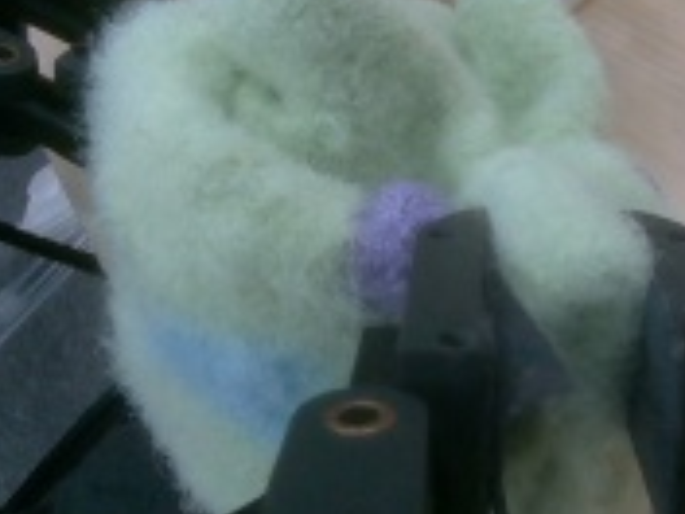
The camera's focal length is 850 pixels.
What's the camera depth reading for pixel 395,75?

10.6cm

Give me the range from the camera to pixel 453,149.

10.9cm

Please tell me the depth of pixel 577,118 as seen from the camera.

11.3cm

How far off is pixel 461,200 from whoever took this picture?

10.0cm

Which lies at the greater depth: pixel 531,52 or pixel 449,344?

Pixel 531,52

Please report the distance between the lens and pixel 531,231.

8.8cm

